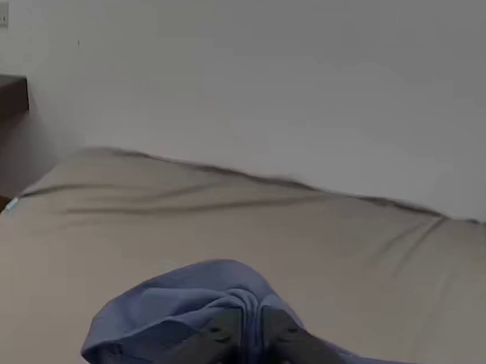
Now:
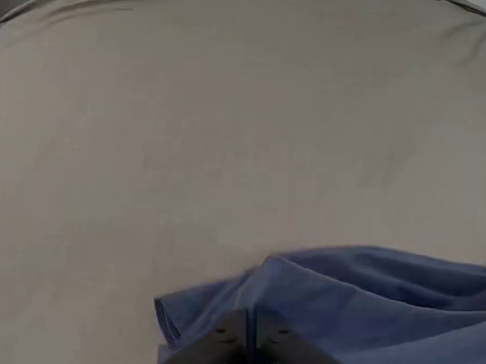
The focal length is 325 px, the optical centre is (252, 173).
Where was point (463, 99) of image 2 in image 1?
[379, 325]
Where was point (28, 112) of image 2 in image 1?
[57, 321]
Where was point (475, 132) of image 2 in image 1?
[382, 355]
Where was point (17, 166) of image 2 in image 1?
out of view
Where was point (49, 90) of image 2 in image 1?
[71, 303]
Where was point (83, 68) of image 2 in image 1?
[96, 288]
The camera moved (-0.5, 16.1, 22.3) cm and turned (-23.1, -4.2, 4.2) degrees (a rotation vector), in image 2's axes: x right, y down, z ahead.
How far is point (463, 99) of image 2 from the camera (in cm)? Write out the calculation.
Match in image 1: (379, 325)
Lens distortion: too large to triangulate
Depth by eye ≈ 44.3 cm
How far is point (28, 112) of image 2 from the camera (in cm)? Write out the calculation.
Match in image 1: (57, 321)
Lens distortion: too large to triangulate
Depth by eye ≈ 37.2 cm
